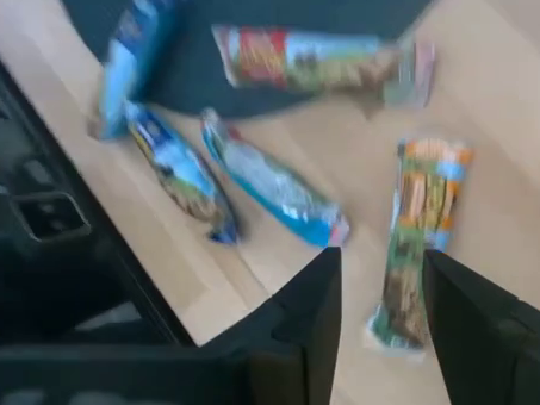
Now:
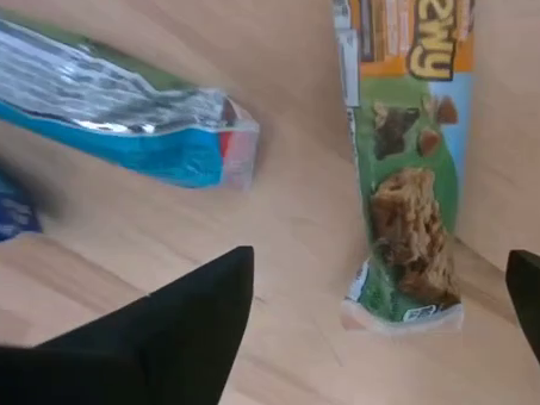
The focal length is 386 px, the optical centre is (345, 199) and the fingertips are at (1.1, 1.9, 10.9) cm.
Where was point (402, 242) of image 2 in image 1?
[397, 300]
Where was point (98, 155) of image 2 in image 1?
[281, 221]
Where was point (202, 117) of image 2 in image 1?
[325, 217]
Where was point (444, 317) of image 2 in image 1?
[412, 353]
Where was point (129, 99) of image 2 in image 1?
[300, 201]
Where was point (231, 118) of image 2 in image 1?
[339, 220]
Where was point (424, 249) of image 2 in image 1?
[407, 307]
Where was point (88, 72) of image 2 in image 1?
[288, 186]
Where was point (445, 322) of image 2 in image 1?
[412, 356]
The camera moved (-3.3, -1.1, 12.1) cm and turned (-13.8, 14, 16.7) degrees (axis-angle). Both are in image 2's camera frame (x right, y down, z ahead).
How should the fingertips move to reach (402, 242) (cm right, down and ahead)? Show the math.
In image 1: (397, 300)
Lens distortion: small
With the camera's turn undone = (397, 300) rotated by (13.8, -14, -16.7) degrees = (316, 200)
Parallax in x = 316 - 402 = -86 px
Pixels from centre = 316 - 345 = -29 px
Depth = (focal length × move right - pixels from centre × move ahead) / parallax = (386 × (-3.3) - (-29) × 12.1) / (-86) = (-1273.8 - (-350.9)) / (-86) = -922.9 / (-86) = 10.7 cm
Right of the camera = (x - centre x) × depth / focal length = (402 - 345) × 10.7 / 386 = 1.6 cm
Down from the camera = (y - centre y) × depth / focal length = (242 - 199) × 10.7 / 386 = 1.2 cm
From the fingertips = (right, down, depth) - fingertips = (1.6, 1.2, 10.7) - (1.1, 1.9, 10.9) = (0.5, -0.7, -0.2) cm
Would closing now pinch that exact spot? yes
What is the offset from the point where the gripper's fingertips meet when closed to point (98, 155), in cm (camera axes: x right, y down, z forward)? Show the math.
In image 1: (281, 221)
Lens distortion: small
With the camera's turn undone = (281, 221) rotated by (13.8, -14, -16.7) degrees = (174, 160)
Parallax in x = 174 - 98 = 76 px
Pixels from centre = 174 - 345 = -171 px
Depth = (focal length × move right - pixels from centre × move ahead) / parallax = (386 × (-3.3) - (-171) × 12.1) / 76 = (-1273.8 - (-2069.1)) / 76 = 795.3 / 76 = 10.5 cm
Right of the camera = (x - centre x) × depth / focal length = (98 - 345) × 10.5 / 386 = -6.7 cm
Down from the camera = (y - centre y) × depth / focal length = (155 - 199) × 10.5 / 386 = -1.2 cm
From the fingertips = (right, down, depth) - fingertips = (-6.7, -1.2, 10.5) - (1.1, 1.9, 10.9) = (-7.8, -3.1, -0.4) cm
Would closing now pinch that exact spot? no
